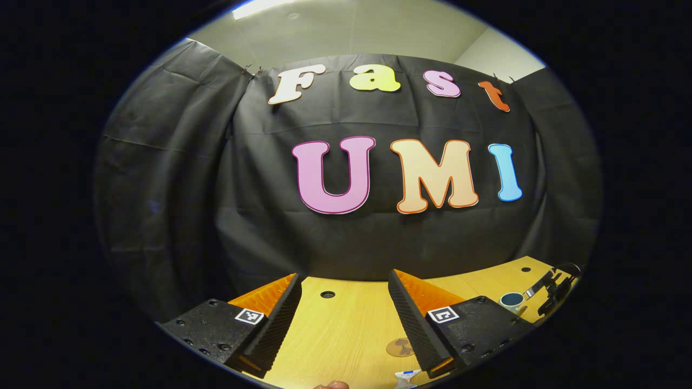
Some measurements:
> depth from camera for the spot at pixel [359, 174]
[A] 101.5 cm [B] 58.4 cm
[B] 58.4 cm
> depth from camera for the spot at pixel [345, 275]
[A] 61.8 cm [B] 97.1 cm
[A] 61.8 cm
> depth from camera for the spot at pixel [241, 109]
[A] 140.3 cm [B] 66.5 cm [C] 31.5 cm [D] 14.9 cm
[B] 66.5 cm
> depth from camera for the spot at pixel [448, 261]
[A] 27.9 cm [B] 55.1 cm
[B] 55.1 cm
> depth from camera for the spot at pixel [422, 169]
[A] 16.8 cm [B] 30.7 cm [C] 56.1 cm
[C] 56.1 cm
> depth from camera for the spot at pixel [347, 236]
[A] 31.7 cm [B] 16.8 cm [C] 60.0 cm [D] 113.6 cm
[C] 60.0 cm
